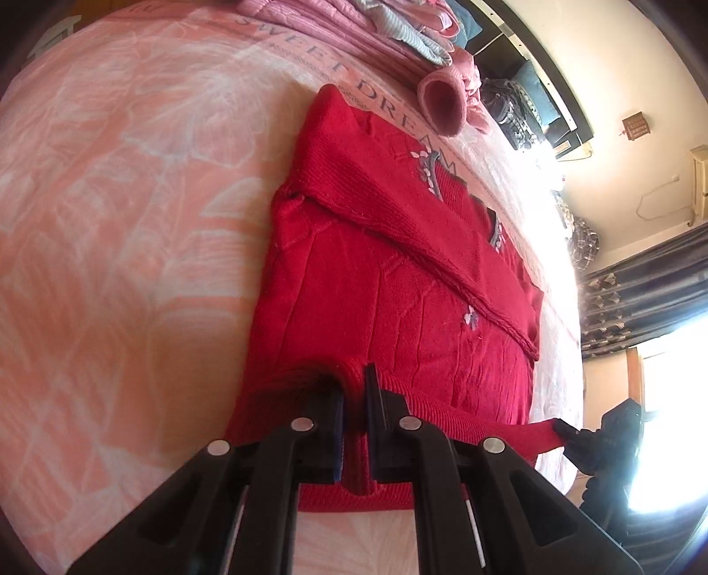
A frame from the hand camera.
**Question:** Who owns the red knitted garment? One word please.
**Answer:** Unknown

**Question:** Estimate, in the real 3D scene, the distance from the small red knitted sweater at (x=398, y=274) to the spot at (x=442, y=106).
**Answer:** 35.0 cm.

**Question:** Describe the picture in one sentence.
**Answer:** Black grippers are handling a partly folded red knitted sweater on a pink and white patterned bedspread, with more folded clothes behind it and a bright window on the right.

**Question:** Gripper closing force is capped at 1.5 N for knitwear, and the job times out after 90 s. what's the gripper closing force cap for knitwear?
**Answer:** The closing force cap is 1.5 N.

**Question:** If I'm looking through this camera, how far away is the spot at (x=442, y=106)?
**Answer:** 35.1 cm.

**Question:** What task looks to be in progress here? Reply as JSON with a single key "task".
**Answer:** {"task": "folding a garment"}

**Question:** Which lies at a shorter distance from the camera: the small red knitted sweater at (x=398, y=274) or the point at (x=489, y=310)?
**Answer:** The small red knitted sweater at (x=398, y=274).

